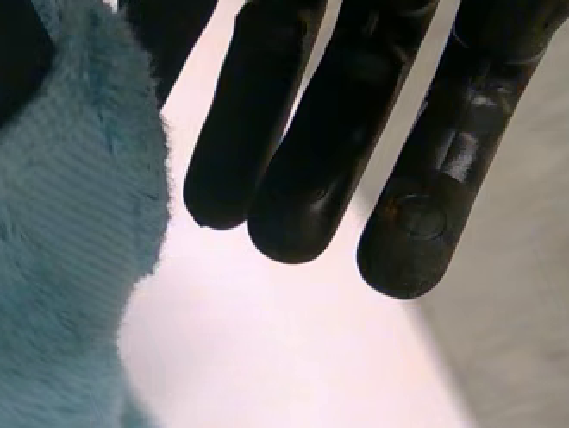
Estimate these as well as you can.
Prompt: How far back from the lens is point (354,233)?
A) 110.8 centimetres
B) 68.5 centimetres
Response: B

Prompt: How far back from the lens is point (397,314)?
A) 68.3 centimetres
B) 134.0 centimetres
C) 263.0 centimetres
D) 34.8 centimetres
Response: A

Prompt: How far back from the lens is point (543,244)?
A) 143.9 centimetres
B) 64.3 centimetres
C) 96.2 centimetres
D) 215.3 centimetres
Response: B

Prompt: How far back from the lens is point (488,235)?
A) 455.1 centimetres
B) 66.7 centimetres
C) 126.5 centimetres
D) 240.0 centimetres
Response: B

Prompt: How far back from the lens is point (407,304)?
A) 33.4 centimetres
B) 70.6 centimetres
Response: B

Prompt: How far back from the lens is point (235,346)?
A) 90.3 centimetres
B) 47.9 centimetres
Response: B

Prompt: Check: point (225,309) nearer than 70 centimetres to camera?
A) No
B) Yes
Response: B

